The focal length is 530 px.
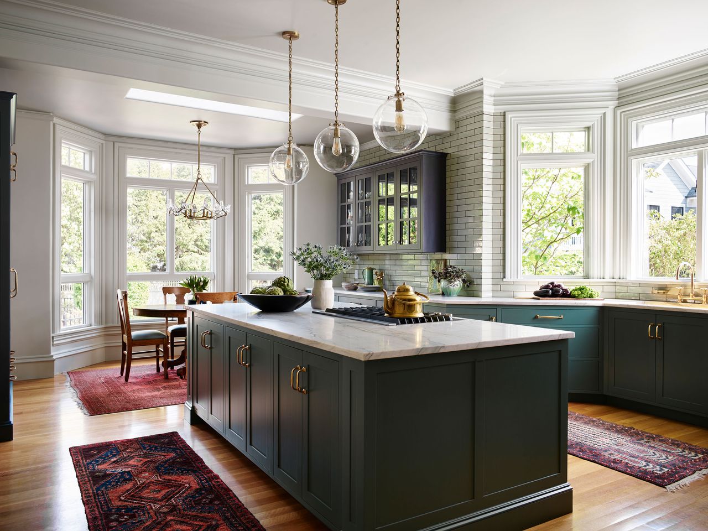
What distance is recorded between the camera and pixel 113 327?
23.0ft

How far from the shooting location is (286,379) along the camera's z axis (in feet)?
8.73

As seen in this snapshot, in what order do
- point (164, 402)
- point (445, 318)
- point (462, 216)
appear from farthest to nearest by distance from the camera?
1. point (462, 216)
2. point (164, 402)
3. point (445, 318)

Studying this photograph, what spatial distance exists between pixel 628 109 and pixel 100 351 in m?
6.81

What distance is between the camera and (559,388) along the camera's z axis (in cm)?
266

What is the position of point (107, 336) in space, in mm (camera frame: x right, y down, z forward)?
(-3275, 937, 6984)

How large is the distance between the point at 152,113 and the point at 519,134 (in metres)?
4.00

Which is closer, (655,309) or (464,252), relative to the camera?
(655,309)

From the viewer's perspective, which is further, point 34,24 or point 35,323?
point 35,323

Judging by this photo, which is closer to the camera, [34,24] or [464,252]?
[34,24]

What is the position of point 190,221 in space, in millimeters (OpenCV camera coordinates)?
(-2365, -636, 7605)

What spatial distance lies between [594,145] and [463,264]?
1.78 metres

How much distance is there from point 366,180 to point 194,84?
2.85 m

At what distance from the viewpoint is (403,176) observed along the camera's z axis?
5.98 m

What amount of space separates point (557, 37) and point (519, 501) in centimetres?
356

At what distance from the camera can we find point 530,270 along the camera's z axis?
18.2 ft

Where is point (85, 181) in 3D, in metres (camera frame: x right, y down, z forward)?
(-3.47, -1.08, 6.79)

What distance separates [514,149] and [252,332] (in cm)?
366

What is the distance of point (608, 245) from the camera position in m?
5.26

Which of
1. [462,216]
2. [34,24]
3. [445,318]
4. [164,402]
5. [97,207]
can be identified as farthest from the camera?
[97,207]

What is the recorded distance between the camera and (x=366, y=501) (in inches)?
81.1

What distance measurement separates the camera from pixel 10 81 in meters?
4.88

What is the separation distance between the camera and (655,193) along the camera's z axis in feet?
16.4
